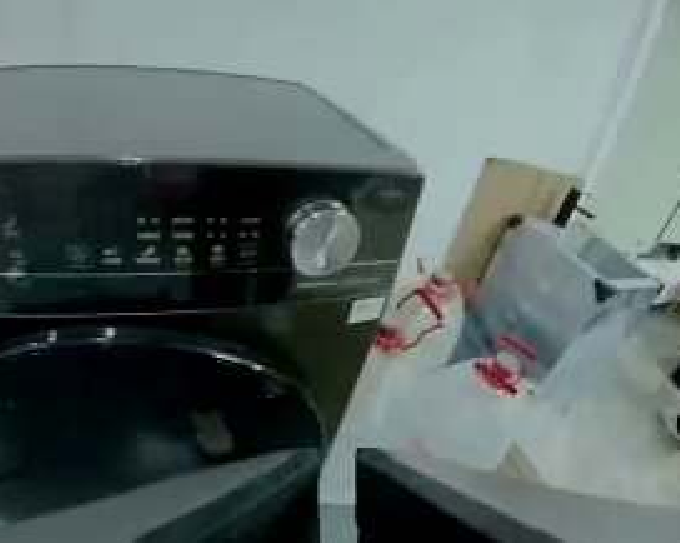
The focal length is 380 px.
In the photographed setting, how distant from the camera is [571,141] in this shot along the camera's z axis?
1361 millimetres

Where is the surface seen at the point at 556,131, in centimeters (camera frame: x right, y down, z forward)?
(83.9, -54.5, 130.3)

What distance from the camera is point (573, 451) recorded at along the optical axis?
1.421 metres

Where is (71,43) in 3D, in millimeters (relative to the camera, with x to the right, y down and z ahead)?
(-626, -534, 693)

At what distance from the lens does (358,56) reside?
3.038 feet

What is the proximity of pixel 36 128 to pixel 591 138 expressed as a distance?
181.0 centimetres

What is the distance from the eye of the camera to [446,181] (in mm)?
1253

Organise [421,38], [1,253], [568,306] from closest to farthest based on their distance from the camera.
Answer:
[1,253] → [421,38] → [568,306]

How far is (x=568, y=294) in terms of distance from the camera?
1.181 metres

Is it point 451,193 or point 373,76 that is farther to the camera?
point 451,193

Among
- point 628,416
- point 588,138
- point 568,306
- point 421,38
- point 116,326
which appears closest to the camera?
point 116,326

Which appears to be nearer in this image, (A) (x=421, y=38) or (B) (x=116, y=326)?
(B) (x=116, y=326)

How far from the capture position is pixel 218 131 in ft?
1.026

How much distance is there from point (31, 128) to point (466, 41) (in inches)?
44.25

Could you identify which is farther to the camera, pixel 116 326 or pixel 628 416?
pixel 628 416

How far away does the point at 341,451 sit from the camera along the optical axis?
0.702 meters

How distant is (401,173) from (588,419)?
6.313ft

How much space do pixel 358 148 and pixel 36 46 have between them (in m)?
0.894

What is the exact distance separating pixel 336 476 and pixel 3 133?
2.618 feet

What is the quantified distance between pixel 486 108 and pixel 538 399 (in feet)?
3.605

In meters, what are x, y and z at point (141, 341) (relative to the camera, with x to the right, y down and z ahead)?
(-0.172, 0.061, 0.302)

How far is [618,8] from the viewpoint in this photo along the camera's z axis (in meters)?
1.078

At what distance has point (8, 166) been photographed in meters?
0.204
